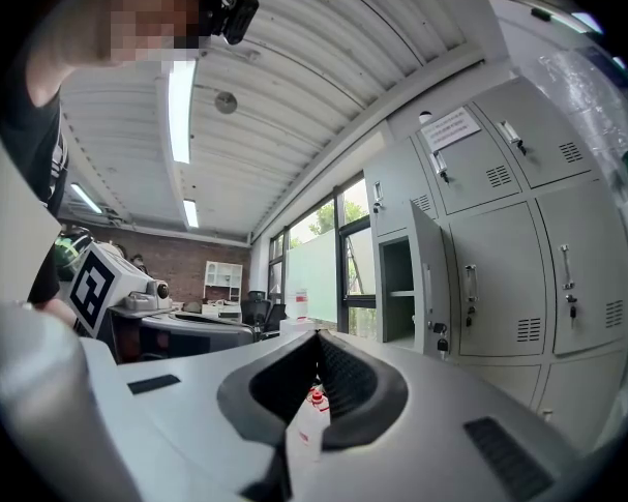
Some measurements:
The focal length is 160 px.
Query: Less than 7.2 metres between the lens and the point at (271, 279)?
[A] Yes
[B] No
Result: [A]
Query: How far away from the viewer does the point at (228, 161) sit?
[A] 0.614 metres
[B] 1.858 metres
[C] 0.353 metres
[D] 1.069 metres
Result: [B]
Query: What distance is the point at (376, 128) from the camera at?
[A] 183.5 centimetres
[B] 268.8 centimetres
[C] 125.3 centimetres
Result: [C]
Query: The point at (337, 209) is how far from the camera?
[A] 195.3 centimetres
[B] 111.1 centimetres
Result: [A]
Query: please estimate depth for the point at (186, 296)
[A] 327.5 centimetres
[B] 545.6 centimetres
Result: [A]
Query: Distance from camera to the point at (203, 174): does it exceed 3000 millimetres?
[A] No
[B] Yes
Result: [A]
